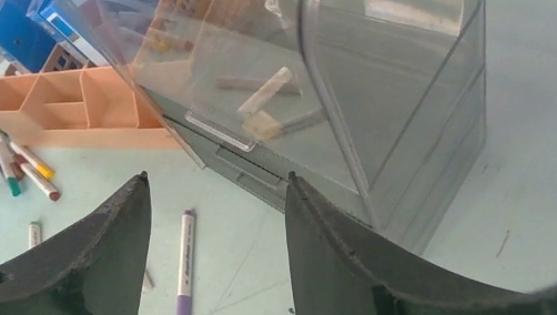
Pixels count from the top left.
(1) When you look at this picture and think about how far things are from the camera, which would you say is nearer, the point at column 338, row 18 or the point at column 158, row 39?
Solution: point at column 338, row 18
(2) Is it the point at column 204, row 310 or the point at column 108, row 8 that's closer to the camera?
Solution: point at column 108, row 8
(3) Checking: how far is the point at column 195, row 267 from my camera right now (inches)?
Solution: 19.0
(4) Along the viewing direction, how far away is the point at column 493, row 111 (inches)?
Solution: 18.6
(5) How far away from the viewer does the point at column 500, row 243 sit (inches)?
Solution: 16.1
(6) Distance, the point at column 158, row 39 to the point at column 338, row 18 (inches)?
Solution: 10.6
(7) What distance separates the point at column 493, row 111 from the point at column 500, row 243 (inches)?
Solution: 5.1
